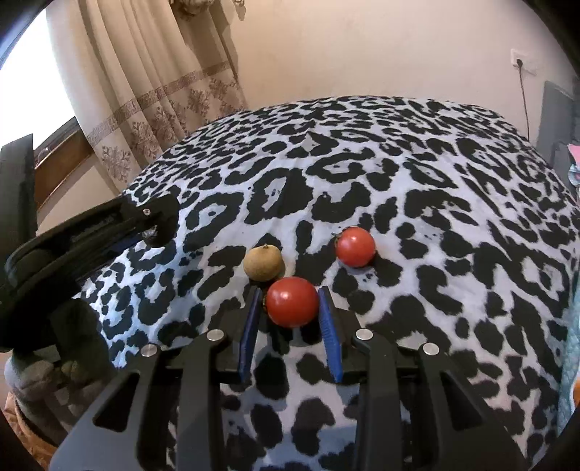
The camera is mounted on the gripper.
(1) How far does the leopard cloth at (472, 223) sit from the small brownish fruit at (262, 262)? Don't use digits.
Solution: Seventeen centimetres
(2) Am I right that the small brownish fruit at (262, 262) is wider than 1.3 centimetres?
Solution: Yes
